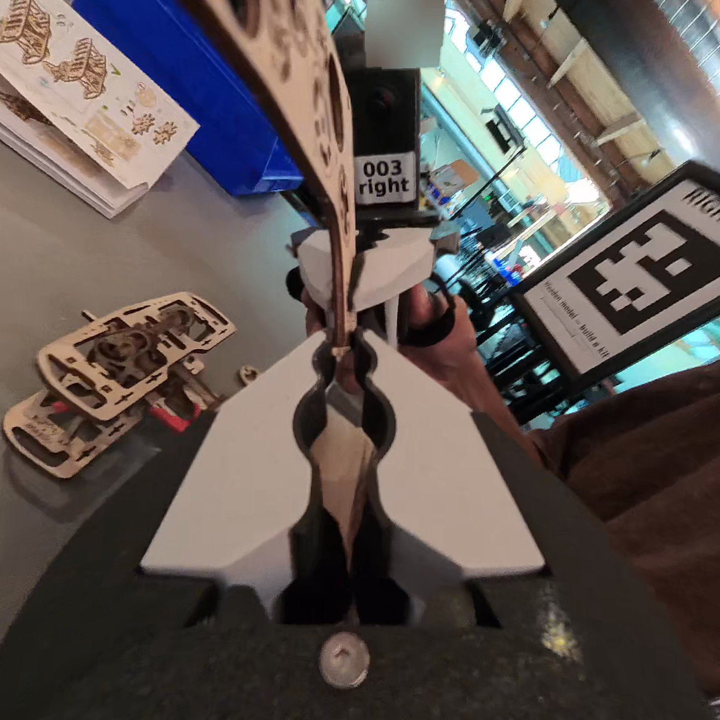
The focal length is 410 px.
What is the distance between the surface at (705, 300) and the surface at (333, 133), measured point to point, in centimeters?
about 58.8 cm
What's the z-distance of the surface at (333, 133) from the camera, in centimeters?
about 11.6 cm
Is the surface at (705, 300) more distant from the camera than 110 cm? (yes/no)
no
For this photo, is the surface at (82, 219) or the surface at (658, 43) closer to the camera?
the surface at (82, 219)
